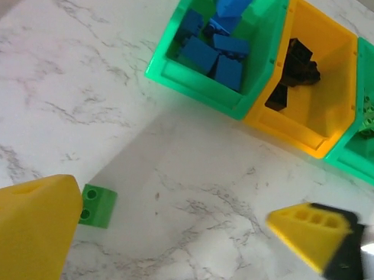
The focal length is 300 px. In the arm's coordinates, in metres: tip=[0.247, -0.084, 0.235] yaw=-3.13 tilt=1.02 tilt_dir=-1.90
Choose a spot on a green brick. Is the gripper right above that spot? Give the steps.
Green brick: pixel (97, 206)
Where the gripper would land: (114, 214)
Gap right in the picture ≈ -0.020 m
Gap up in the picture ≈ 0.005 m
Picture right, in the arm's axes = (cos(yaw), sin(yaw)) = (cos(-3.13), sin(-3.13)) = (-1.000, -0.012)
Picture up, in the arm's axes = (-sin(yaw), cos(yaw)) = (0.012, -1.000)
Move = gap right × picture right + gap up × picture up = -0.020 × (-1.000, -0.012) + 0.005 × (0.012, -1.000) = (0.020, -0.005) m
New position = tip + move = (0.247, -0.084) + (0.020, -0.005) = (0.267, -0.089) m
Distance to move = √(0.020² + (-0.005)²) = 0.021 m
Lined up (within 0.02 m)? 0.021 ≥ 0.02, so no
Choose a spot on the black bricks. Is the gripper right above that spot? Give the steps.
Black bricks: pixel (295, 70)
Where the gripper would land: (114, 214)
Gap right in the picture ≈ 0.197 m
Gap up in the picture ≈ 0.189 m
Picture right, in the arm's axes = (cos(yaw), sin(yaw)) = (cos(-3.13), sin(-3.13)) = (-1.000, -0.012)
Picture up, in the arm's axes = (-sin(yaw), cos(yaw)) = (0.012, -1.000)
Move = gap right × picture right + gap up × picture up = 0.197 × (-1.000, -0.012) + 0.189 × (0.012, -1.000) = (-0.195, -0.191) m
New position = tip + move = (0.247, -0.084) + (-0.195, -0.191) = (0.052, -0.275) m
Distance to move = √((-0.195)² + (-0.191)²) = 0.273 m
Lined up (within 0.02 m)? 0.273 ≥ 0.02, so no
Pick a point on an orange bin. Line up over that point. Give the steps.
Orange bin: pixel (323, 31)
Where the gripper would land: (114, 214)
Gap right in the picture ≈ 0.232 m
Gap up in the picture ≈ 0.249 m
Picture right, in the arm's axes = (cos(yaw), sin(yaw)) = (cos(-3.13), sin(-3.13)) = (-1.000, -0.012)
Picture up, in the arm's axes = (-sin(yaw), cos(yaw)) = (0.012, -1.000)
Move = gap right × picture right + gap up × picture up = 0.232 × (-1.000, -0.012) + 0.249 × (0.012, -1.000) = (-0.229, -0.252) m
New position = tip + move = (0.247, -0.084) + (-0.229, -0.252) = (0.018, -0.336) m
Distance to move = √((-0.229)² + (-0.252)²) = 0.341 m
Lined up to begin with (within 0.02 m)? 0.341 ≥ 0.02, so no
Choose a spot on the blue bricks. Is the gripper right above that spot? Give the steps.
Blue bricks: pixel (213, 51)
Where the gripper would land: (114, 214)
Gap right in the picture ≈ 0.077 m
Gap up in the picture ≈ 0.183 m
Picture right, in the arm's axes = (cos(yaw), sin(yaw)) = (cos(-3.13), sin(-3.13)) = (-1.000, -0.012)
Picture up, in the arm's axes = (-sin(yaw), cos(yaw)) = (0.012, -1.000)
Move = gap right × picture right + gap up × picture up = 0.077 × (-1.000, -0.012) + 0.183 × (0.012, -1.000) = (-0.075, -0.184) m
New position = tip + move = (0.247, -0.084) + (-0.075, -0.184) = (0.172, -0.268) m
Distance to move = √((-0.075)² + (-0.184)²) = 0.199 m
Lined up (within 0.02 m)? 0.199 ≥ 0.02, so no
